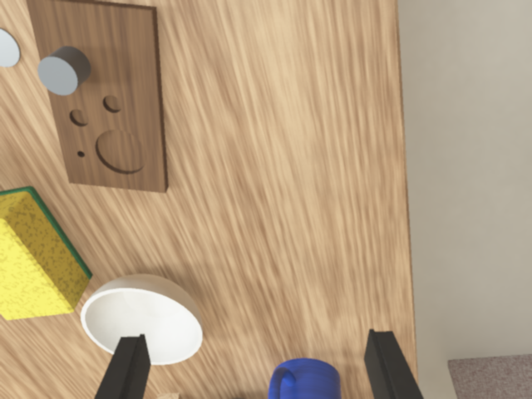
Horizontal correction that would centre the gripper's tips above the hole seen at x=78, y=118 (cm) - 12 cm
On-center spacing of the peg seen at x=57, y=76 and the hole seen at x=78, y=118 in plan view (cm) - 3 cm
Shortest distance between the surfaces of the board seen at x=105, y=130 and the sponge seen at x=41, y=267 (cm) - 3 cm
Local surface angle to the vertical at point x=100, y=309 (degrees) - 29°
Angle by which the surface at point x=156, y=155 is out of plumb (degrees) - 90°
